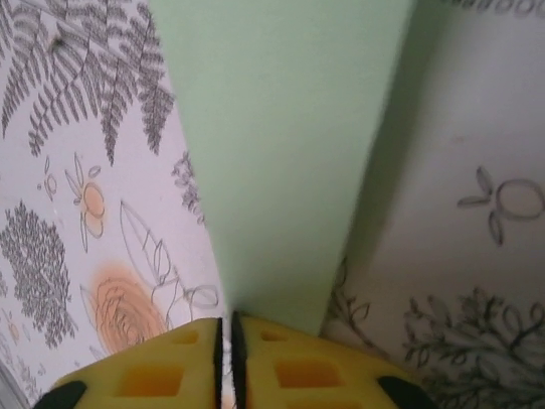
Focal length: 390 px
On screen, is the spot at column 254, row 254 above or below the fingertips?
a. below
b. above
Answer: b
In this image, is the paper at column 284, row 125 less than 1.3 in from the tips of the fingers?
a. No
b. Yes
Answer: a
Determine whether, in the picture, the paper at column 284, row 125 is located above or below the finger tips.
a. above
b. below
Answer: a
